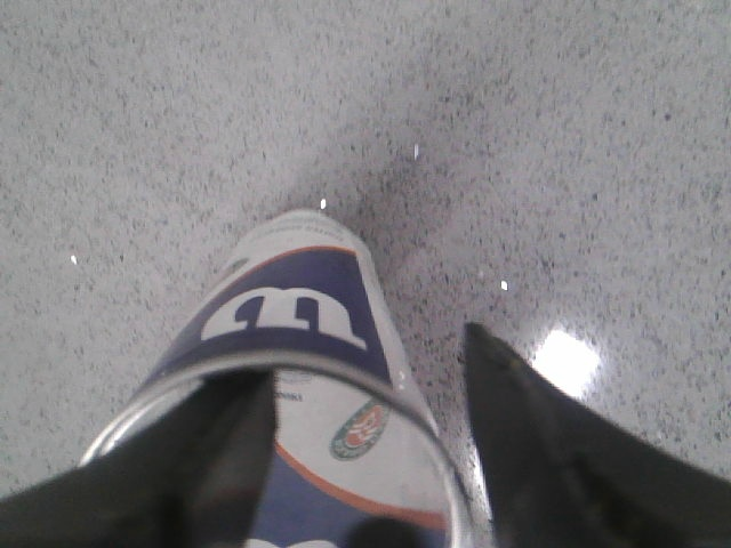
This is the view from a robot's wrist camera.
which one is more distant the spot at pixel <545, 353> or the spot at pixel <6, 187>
spot at pixel <6, 187>

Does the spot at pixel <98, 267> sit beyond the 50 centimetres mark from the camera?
no

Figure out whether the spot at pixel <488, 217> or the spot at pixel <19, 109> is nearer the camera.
spot at pixel <488, 217>

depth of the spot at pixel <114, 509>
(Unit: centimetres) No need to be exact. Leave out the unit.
6

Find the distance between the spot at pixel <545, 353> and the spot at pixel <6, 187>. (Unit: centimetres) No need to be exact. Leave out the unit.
34

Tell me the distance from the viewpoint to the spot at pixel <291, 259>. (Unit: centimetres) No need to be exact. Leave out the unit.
17

